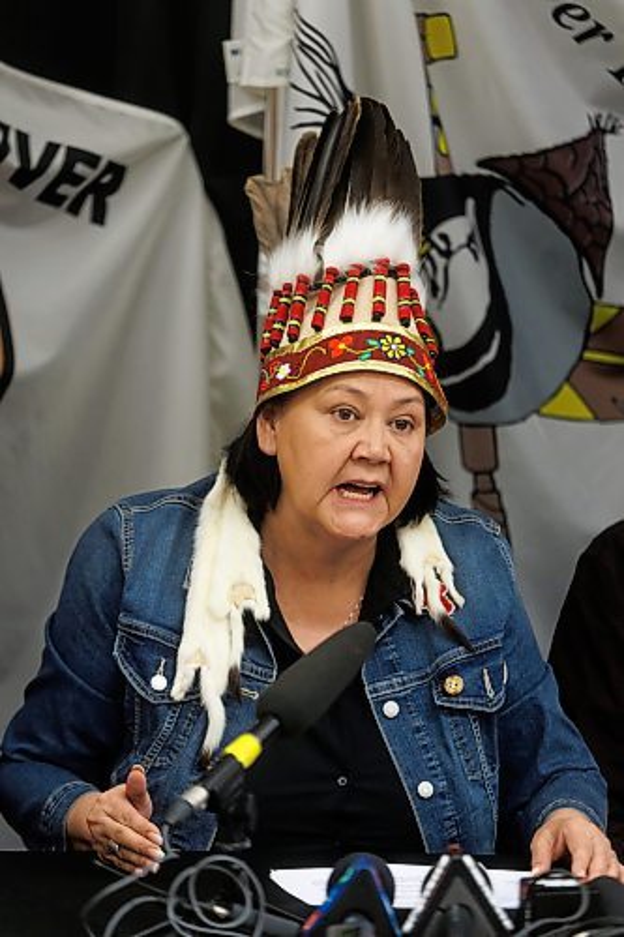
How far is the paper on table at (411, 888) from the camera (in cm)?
326.8
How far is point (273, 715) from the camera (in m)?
3.004
